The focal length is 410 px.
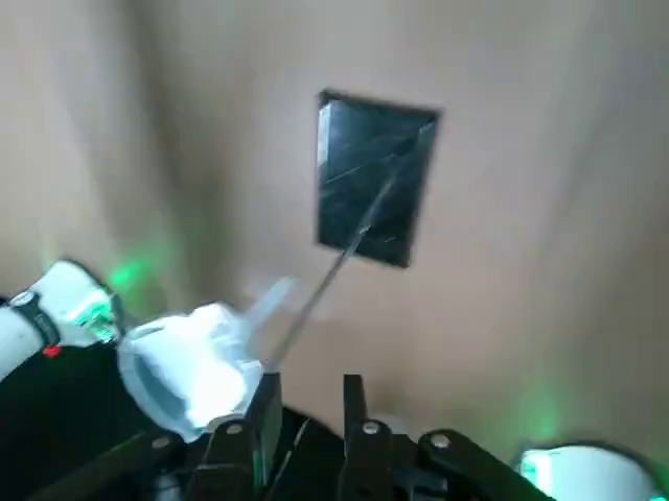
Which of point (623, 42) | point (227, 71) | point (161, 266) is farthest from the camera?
point (161, 266)

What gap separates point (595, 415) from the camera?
1.842 ft

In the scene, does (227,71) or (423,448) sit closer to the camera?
(423,448)

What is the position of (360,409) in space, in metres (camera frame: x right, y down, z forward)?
(0.007, 0.047, 0.122)

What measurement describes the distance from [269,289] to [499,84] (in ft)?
1.493

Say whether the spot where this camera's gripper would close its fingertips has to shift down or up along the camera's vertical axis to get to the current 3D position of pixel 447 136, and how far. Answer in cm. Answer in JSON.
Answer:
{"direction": "up", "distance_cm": 17.8}

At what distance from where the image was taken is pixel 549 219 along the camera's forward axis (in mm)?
434

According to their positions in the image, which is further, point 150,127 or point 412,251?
point 150,127

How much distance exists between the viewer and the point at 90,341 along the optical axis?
893mm

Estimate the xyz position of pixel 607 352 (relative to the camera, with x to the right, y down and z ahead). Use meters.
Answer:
(0.336, 0.124, 0.496)

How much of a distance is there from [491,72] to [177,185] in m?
0.467

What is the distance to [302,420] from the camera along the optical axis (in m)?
0.893

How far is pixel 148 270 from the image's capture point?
785mm

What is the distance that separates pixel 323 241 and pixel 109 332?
25.22 inches

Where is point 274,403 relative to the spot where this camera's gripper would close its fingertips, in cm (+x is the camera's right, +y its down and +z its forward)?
(-1.2, -0.5, -2.2)

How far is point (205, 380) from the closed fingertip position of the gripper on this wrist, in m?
0.067

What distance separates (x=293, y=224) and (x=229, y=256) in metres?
0.154

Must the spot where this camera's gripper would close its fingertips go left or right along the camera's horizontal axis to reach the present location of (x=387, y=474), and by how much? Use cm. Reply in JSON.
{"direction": "right", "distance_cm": 1.9}

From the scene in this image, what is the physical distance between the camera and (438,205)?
47.5 centimetres

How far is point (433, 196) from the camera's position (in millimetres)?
472

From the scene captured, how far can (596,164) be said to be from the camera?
388 mm

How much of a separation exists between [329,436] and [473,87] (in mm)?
760

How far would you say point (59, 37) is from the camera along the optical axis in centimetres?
55.4

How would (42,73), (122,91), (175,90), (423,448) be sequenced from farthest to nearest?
(42,73) > (122,91) > (175,90) > (423,448)

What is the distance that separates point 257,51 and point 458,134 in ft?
0.797

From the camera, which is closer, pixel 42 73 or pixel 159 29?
pixel 159 29

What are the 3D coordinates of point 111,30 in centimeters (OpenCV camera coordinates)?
(-28.9, -28.5, 51.6)
